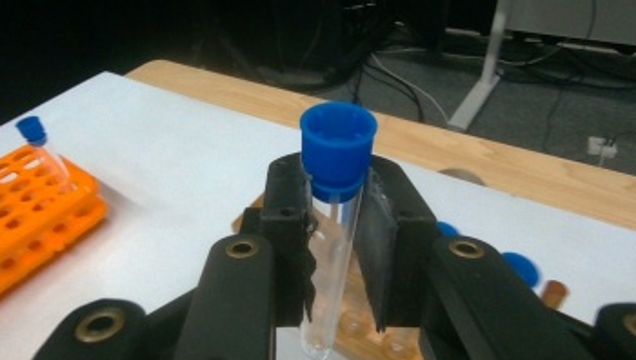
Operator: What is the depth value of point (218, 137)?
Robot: 44.9 cm
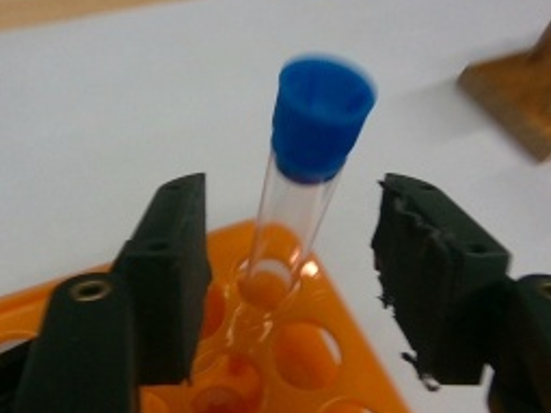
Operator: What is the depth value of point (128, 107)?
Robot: 23.1 cm
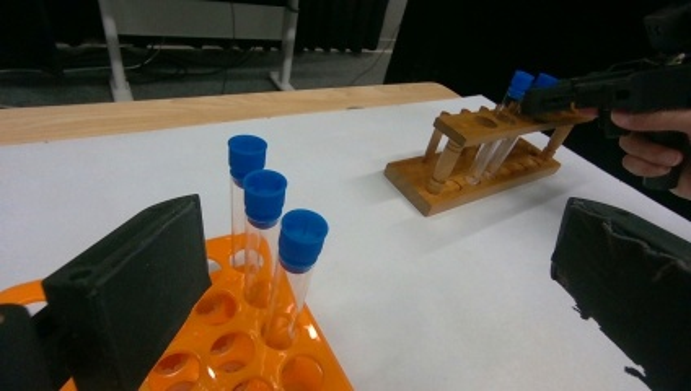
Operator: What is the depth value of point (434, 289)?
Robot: 26.5 cm
